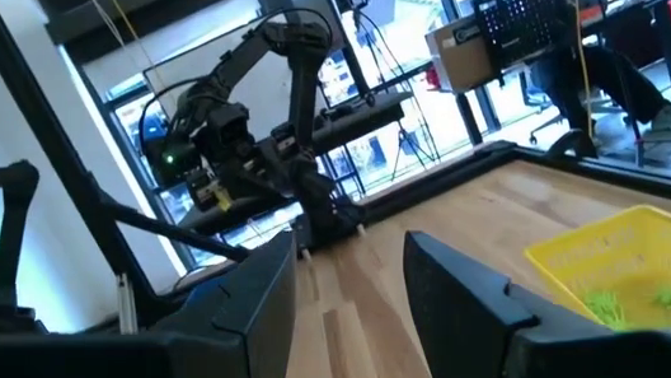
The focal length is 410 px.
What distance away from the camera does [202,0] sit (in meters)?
3.286

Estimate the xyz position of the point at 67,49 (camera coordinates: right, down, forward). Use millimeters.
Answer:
(-2154, -1125, 3177)

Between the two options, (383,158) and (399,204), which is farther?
(383,158)

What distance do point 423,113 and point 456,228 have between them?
9.570 ft

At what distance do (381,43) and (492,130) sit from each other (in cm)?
121.8

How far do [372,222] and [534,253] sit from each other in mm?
401

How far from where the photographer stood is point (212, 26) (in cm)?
334.2

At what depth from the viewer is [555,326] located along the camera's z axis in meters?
0.063

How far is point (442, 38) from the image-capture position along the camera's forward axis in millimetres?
2365

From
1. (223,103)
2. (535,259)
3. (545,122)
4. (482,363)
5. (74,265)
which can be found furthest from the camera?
(545,122)

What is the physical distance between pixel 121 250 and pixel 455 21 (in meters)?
2.219

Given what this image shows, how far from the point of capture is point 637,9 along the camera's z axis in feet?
8.311

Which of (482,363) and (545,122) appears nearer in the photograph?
(482,363)

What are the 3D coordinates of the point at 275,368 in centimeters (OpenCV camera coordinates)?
(-1.2, 3.4, 8.0)

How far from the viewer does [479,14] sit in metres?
2.295

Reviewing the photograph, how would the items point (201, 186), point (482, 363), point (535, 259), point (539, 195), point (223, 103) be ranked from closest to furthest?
1. point (482, 363)
2. point (535, 259)
3. point (201, 186)
4. point (539, 195)
5. point (223, 103)

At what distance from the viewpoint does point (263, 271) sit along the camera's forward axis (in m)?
0.080

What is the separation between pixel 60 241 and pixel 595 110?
4037 millimetres

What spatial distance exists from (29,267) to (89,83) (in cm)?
150.4

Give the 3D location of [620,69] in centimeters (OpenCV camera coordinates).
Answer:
(180.5, -75.9, 265.0)

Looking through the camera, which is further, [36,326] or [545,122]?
[545,122]

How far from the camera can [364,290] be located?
1.810 feet

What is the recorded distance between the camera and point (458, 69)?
241.0cm
